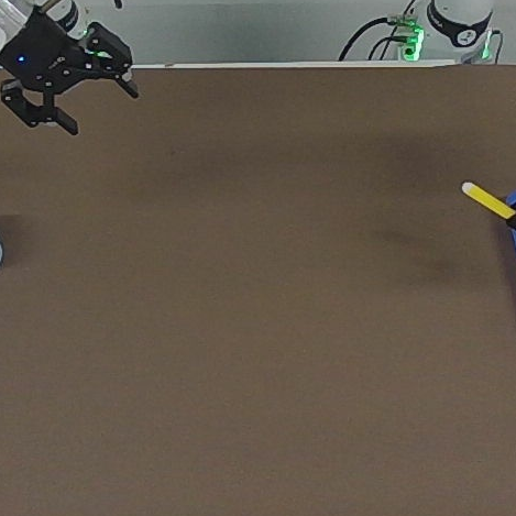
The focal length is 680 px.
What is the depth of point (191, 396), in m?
0.888
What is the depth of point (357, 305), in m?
0.970
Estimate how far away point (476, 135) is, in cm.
115.1
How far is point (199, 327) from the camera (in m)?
0.944
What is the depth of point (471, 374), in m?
0.916
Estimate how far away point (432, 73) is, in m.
1.247
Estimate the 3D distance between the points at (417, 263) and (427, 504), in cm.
33.7
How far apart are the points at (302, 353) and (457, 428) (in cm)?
22.0
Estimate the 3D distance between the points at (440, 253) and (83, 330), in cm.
53.5
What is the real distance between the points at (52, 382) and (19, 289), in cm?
15.2
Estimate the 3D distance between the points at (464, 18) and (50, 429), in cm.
101.0
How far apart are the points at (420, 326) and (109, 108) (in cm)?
63.6
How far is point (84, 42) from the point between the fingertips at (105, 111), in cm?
11.0
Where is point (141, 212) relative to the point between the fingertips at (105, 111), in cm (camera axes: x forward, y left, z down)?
22.7, -0.5, 12.9
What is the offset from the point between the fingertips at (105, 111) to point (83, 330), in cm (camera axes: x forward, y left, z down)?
11.3, 5.6, 29.1
